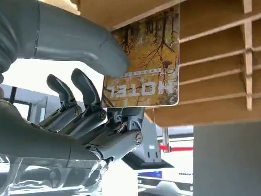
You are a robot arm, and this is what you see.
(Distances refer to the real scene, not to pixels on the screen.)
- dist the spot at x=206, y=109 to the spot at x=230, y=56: 7.0 centimetres
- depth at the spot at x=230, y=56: 14.7 centimetres
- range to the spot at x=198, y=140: 31.0 centimetres
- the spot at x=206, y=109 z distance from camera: 19.8 centimetres
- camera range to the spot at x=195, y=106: 20.7 centimetres
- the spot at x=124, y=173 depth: 377.3 centimetres
